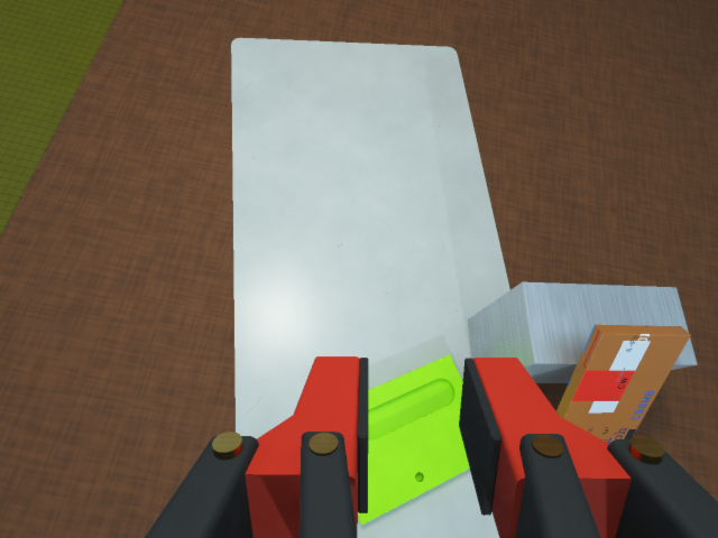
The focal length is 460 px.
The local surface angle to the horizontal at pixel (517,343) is 90 deg.
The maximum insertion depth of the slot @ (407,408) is 5 millimetres.
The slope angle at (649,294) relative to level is 0 deg.
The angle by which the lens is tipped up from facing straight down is 22 deg.
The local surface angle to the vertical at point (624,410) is 39 deg.
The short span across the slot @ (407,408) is 21 millimetres.
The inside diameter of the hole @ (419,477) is 7 millimetres.
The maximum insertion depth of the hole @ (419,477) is 6 millimetres.
